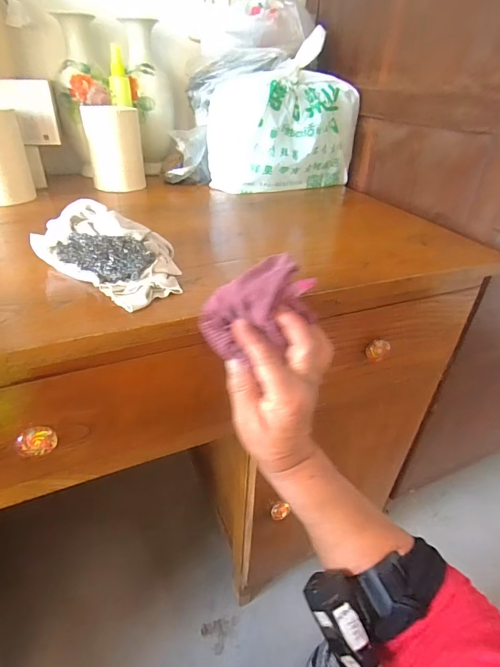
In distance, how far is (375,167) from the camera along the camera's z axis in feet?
2.373

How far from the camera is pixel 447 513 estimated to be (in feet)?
3.880

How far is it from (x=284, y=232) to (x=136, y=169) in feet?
0.962

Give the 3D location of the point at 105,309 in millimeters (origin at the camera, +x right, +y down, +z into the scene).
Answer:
(-131, -22, 342)

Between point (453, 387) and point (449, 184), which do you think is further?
point (453, 387)

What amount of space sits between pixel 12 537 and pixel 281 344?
2.771 ft

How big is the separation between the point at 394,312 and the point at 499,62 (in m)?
0.360

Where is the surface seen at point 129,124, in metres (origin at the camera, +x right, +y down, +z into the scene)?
(-0.203, -0.351, 0.637)

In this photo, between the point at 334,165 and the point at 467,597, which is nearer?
the point at 467,597

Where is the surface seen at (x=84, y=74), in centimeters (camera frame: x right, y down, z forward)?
(-28.4, -44.3, 64.8)

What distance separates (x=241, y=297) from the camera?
32.1 cm

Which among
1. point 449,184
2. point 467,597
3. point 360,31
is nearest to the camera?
point 467,597

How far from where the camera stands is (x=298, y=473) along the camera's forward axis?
1.113 feet

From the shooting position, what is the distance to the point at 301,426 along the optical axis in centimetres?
33.6

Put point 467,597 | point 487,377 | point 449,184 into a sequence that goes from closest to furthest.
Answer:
point 467,597, point 449,184, point 487,377

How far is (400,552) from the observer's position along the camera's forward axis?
0.329 metres

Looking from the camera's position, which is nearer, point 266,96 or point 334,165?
point 266,96

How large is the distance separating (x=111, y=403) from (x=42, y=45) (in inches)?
27.06

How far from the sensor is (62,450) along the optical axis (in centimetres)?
38.5

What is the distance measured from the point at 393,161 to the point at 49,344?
659 mm

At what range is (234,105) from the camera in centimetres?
64.6

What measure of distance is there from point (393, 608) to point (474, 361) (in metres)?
0.615

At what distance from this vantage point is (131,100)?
26.82 inches
